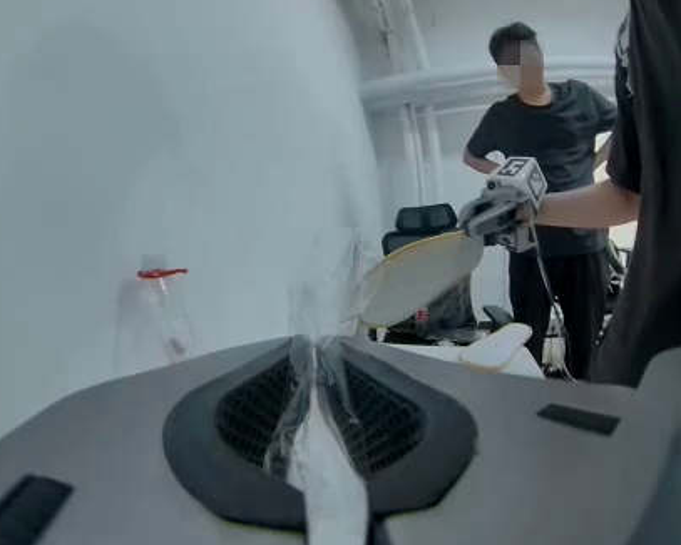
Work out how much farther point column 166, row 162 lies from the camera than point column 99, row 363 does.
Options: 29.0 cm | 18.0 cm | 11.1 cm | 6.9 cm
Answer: 6.9 cm
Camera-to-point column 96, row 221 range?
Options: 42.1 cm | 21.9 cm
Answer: 21.9 cm
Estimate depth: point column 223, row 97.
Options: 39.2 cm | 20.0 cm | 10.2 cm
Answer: 39.2 cm
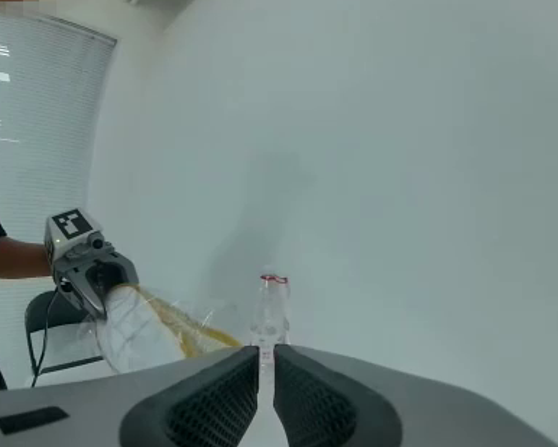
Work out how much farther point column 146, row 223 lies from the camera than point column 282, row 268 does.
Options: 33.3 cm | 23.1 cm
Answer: 33.3 cm
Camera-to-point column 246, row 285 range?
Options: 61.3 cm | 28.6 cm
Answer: 61.3 cm
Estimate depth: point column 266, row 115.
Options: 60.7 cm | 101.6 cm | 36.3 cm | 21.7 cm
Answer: 60.7 cm
